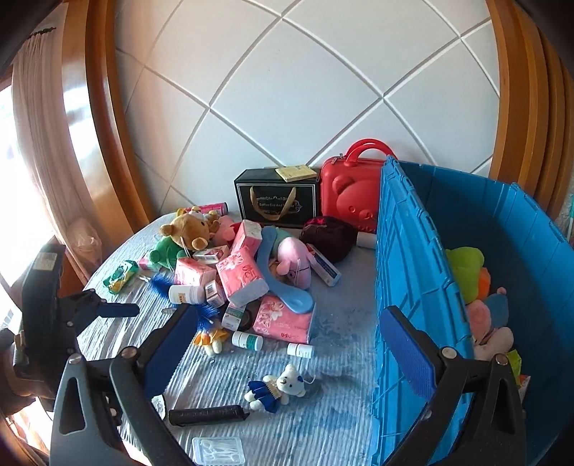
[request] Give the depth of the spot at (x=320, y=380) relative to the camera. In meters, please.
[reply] 0.365 m
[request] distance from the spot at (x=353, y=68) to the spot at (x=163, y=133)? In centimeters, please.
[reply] 77.9 cm
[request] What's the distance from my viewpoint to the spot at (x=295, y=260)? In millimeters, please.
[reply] 493 mm
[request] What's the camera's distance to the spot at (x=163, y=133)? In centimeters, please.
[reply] 75.4 cm
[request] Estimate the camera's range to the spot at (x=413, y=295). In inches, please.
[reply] 7.6 in
